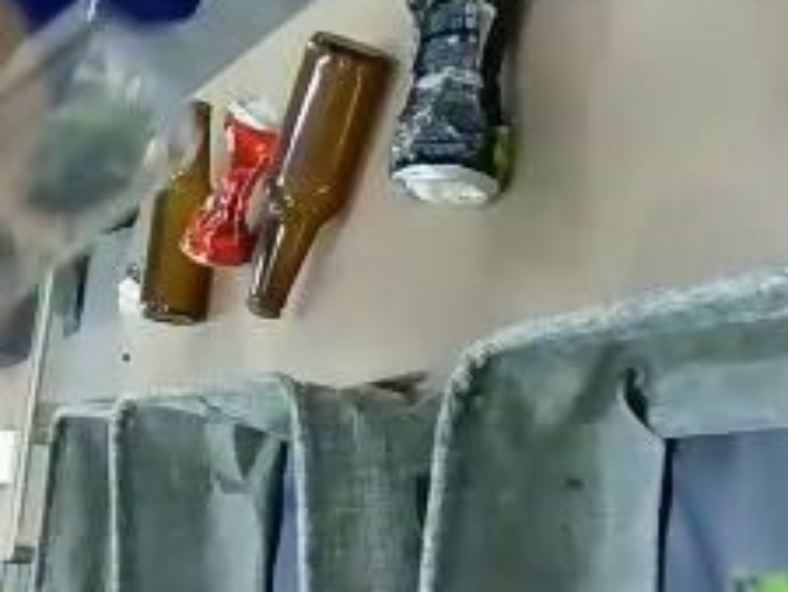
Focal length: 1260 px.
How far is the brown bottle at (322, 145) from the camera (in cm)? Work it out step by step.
Physical size ≈ 19.4 cm
Edges: (274, 316), (352, 43)
Size in pixels = sqrt((352 - 274)^2 + (316 - 43)^2) = 284 px
Depth = focal length * physical size / size in pixels = 1260 * 19.4 / 284 = 86.1 cm
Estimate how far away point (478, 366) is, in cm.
47.3
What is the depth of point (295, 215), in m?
0.83
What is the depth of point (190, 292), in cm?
105.6
